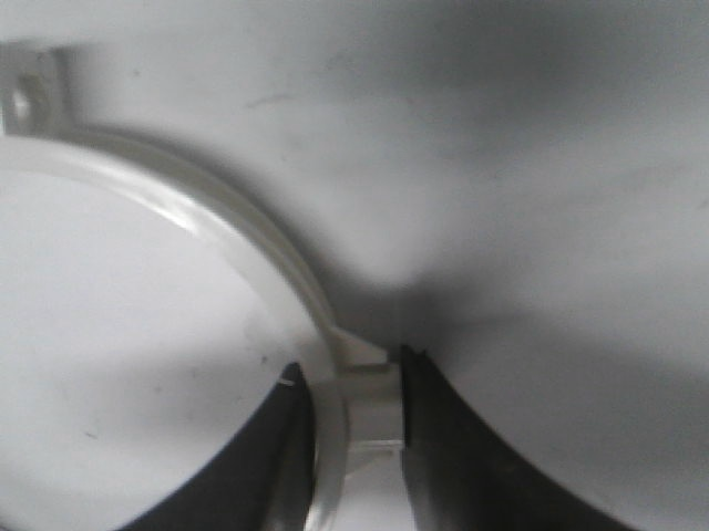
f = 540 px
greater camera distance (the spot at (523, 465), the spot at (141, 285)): The spot at (141, 285).
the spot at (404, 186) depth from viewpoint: 0.121 m.
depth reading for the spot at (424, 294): 0.126 m.
